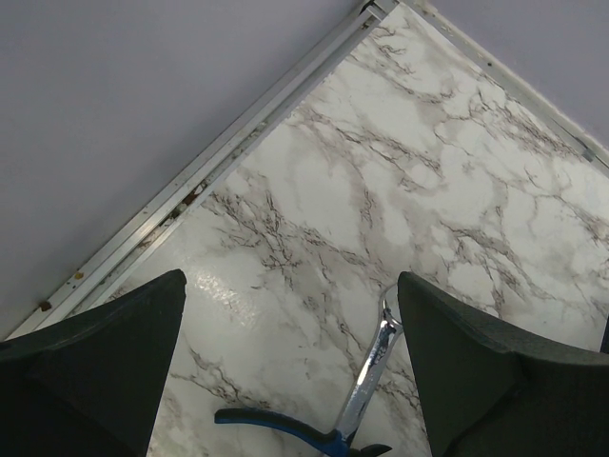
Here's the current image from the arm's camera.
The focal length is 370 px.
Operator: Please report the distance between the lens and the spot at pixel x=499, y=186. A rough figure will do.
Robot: About 0.44 meters.
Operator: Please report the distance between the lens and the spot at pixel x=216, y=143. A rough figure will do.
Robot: About 0.39 meters.
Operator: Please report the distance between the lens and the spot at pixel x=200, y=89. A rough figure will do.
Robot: About 0.31 meters.
